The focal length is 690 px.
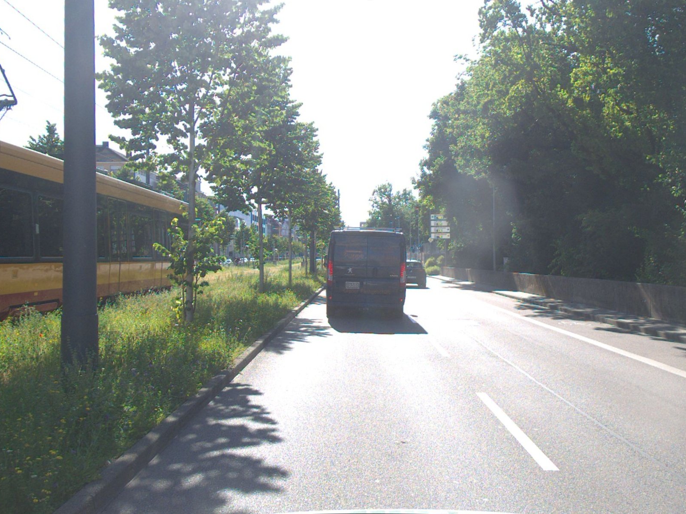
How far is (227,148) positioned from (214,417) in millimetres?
6946

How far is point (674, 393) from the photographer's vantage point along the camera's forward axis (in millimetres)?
8014

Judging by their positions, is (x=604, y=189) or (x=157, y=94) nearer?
(x=157, y=94)

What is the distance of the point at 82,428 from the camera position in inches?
190

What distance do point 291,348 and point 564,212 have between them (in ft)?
60.7

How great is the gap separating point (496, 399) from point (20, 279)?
926 cm

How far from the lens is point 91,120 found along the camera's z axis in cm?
773

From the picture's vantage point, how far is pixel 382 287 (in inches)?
663

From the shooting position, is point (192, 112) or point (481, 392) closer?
point (481, 392)

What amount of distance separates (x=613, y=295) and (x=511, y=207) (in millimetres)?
15541

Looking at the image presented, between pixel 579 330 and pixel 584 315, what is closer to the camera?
pixel 579 330

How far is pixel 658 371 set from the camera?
963cm

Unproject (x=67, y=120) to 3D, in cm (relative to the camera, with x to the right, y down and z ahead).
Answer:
(-299, -142, 761)

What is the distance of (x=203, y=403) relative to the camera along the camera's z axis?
272 inches

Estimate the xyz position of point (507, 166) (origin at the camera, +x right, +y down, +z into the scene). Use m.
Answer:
(7.41, -3.90, 30.89)

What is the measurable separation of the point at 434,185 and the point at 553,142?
42.8 ft

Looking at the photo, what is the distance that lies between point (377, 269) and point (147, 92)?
6.77 metres

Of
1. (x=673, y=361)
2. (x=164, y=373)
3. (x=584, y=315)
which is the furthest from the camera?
(x=584, y=315)

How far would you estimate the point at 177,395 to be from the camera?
687cm

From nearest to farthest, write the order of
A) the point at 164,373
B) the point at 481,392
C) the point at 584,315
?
the point at 164,373, the point at 481,392, the point at 584,315

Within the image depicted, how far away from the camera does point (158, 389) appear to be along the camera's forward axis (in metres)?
6.81

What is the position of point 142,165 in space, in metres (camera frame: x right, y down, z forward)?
(-3.67, -1.59, 12.78)

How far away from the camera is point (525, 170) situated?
99.7 feet
